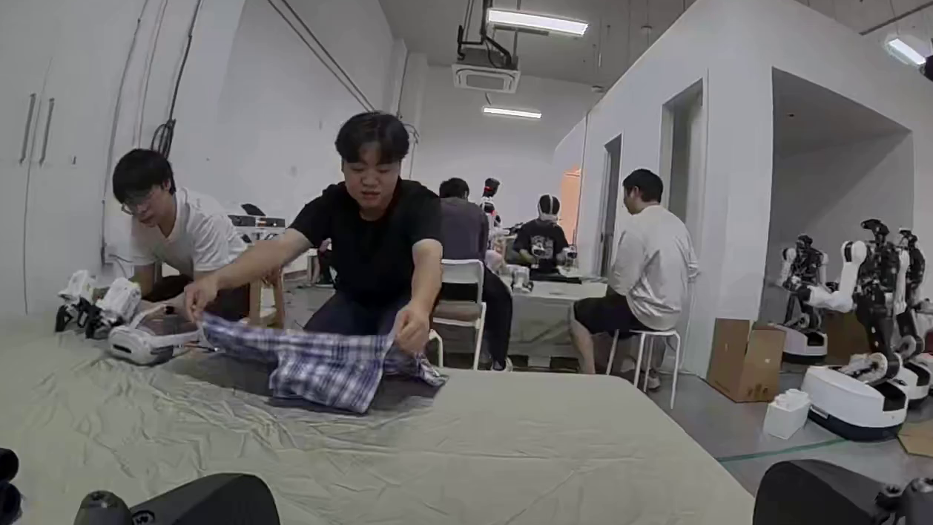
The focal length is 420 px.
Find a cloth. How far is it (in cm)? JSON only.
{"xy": [657, 265], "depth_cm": 201.4}
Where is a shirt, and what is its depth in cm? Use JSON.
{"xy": [202, 241], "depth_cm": 120.6}
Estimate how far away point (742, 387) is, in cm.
226.0
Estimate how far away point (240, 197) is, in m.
3.792
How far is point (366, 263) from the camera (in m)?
1.310
